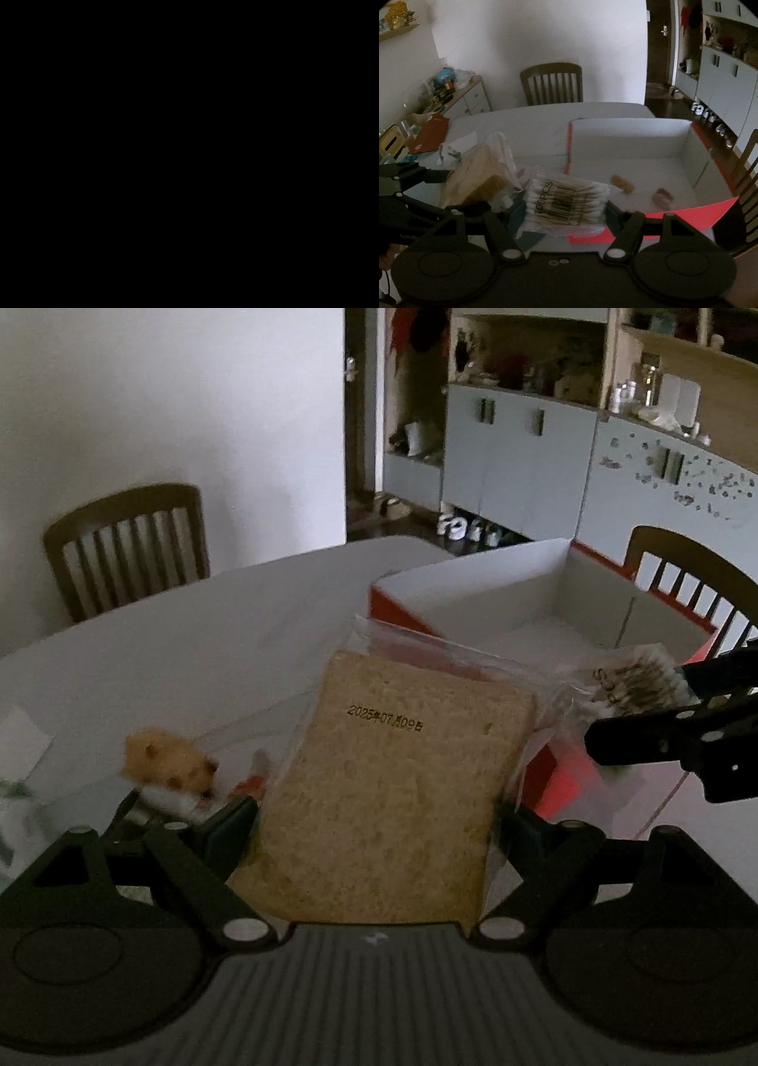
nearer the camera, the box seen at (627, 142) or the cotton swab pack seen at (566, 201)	cotton swab pack
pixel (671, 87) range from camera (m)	2.324
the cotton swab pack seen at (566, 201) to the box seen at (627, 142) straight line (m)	0.279
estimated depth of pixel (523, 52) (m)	1.056
